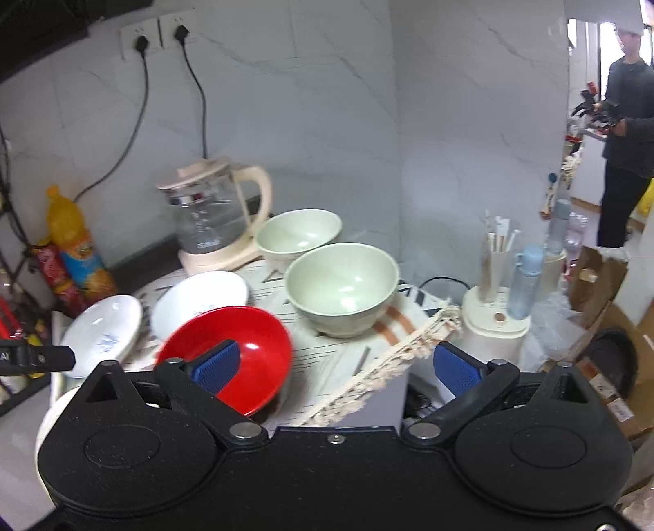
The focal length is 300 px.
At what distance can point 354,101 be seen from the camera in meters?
0.82

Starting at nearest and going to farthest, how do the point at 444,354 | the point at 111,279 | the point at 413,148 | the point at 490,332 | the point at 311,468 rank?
1. the point at 311,468
2. the point at 444,354
3. the point at 111,279
4. the point at 490,332
5. the point at 413,148

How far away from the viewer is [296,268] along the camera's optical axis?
431 mm

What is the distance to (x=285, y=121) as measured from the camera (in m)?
0.71

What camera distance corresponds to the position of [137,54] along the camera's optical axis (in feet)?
1.32

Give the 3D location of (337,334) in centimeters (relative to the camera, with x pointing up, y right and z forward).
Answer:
(-8.3, 0.2, 38.7)

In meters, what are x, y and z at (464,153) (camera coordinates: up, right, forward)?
(0.362, 0.400, 0.839)

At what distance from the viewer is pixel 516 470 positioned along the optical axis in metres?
0.04

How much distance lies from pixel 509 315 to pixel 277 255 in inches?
24.27

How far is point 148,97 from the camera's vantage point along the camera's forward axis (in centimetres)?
47.0

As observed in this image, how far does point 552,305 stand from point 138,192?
1281mm

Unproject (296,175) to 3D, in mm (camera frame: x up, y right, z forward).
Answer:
(262, -106, 810)

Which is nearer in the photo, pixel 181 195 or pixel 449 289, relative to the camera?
pixel 181 195

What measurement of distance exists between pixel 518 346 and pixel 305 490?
83.0 cm

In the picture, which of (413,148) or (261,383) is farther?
(413,148)

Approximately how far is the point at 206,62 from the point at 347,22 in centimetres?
44.2

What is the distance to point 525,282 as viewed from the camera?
0.63 metres

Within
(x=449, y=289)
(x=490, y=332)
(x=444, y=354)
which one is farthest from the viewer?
(x=449, y=289)

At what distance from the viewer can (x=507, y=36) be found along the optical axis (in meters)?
0.52

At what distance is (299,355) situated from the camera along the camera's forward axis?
0.39 meters

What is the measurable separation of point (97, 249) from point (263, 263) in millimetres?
395

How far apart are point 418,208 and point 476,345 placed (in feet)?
1.88

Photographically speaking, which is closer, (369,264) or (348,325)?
(348,325)
